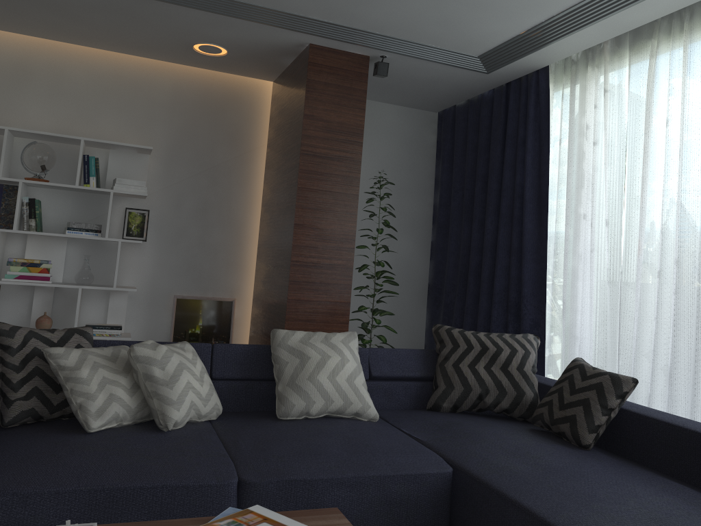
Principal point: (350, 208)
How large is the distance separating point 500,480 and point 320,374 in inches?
37.5

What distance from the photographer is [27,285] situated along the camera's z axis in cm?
450

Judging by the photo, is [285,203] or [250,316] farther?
[250,316]

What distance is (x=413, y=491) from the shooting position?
2.22 m

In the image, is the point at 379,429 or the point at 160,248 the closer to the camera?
the point at 379,429

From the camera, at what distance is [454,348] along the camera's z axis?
3261 millimetres

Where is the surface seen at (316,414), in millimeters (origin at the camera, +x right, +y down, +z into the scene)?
(-153, 928, 2739)

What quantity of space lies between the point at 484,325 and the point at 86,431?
3125mm

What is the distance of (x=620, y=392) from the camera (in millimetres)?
2646

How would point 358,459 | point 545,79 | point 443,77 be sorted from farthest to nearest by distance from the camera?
1. point 443,77
2. point 545,79
3. point 358,459

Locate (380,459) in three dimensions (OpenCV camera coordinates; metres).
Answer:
(0.12, 0.95, 2.31)

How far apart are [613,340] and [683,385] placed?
1.63ft

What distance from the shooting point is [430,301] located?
18.1ft

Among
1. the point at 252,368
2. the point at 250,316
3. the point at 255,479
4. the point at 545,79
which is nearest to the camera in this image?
the point at 255,479

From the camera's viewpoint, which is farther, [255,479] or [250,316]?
[250,316]

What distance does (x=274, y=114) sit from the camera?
4995 mm

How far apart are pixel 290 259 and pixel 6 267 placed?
2176 mm

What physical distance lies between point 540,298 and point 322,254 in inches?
60.3

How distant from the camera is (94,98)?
15.6 ft

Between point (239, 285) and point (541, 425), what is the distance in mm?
2906

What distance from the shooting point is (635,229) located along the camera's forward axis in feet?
11.6

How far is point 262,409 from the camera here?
292 cm

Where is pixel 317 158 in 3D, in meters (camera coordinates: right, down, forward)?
(-0.22, -0.35, 4.17)
